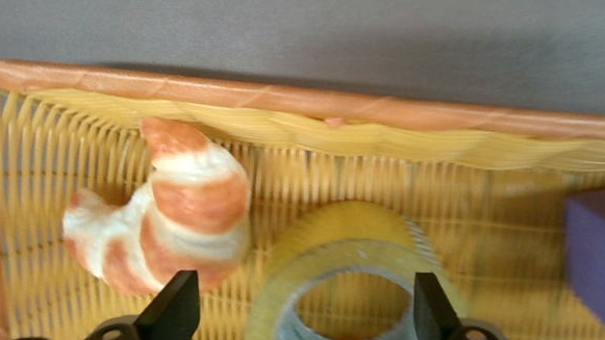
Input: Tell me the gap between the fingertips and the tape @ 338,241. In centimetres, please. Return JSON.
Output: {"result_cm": 3.2}
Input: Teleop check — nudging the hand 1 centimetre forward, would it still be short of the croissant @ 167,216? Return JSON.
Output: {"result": true}
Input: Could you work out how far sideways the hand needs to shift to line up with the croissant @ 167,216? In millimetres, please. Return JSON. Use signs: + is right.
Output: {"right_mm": -66}
